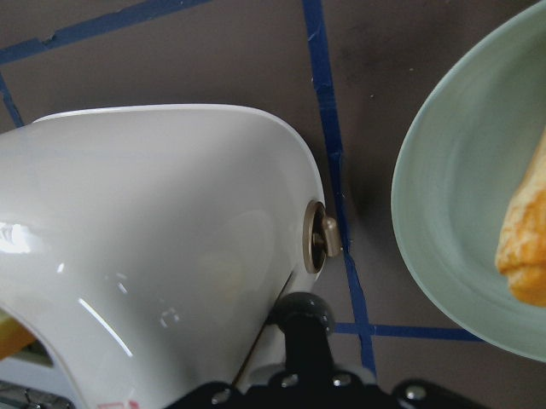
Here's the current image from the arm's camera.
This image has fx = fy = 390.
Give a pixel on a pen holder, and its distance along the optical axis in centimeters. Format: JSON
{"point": null, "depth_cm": null}
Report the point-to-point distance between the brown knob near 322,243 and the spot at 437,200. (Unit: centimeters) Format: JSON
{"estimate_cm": 7.0}
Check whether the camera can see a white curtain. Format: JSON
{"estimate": false}
